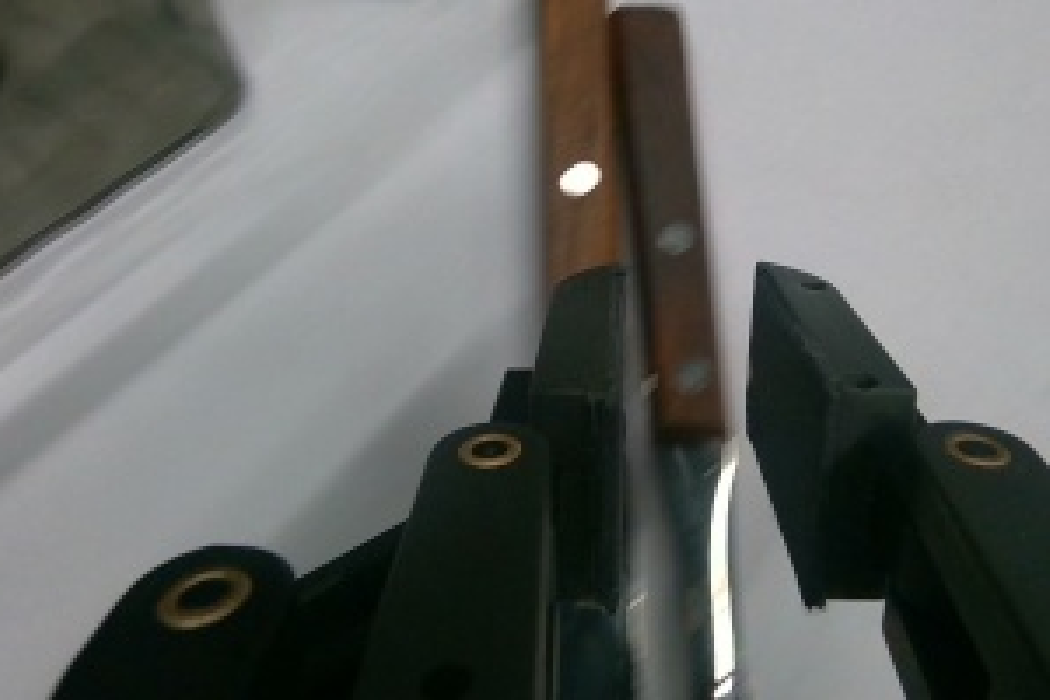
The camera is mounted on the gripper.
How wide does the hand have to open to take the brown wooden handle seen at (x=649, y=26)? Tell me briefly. About 1.1 cm across.
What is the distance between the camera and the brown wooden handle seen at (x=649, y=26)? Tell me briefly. 16.2 cm, roughly.
